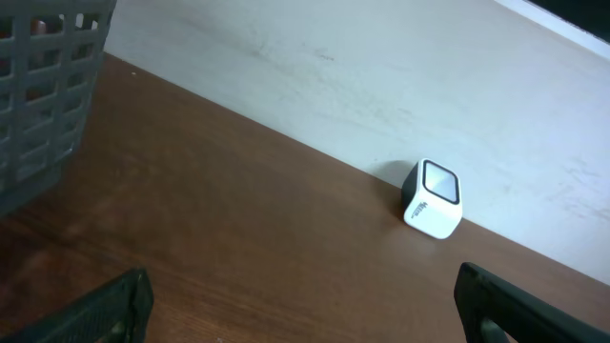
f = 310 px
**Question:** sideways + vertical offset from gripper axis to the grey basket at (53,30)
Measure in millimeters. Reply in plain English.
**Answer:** Lining the jaws up with the grey basket at (53,30) requires a translation of 166 mm left and 68 mm up.

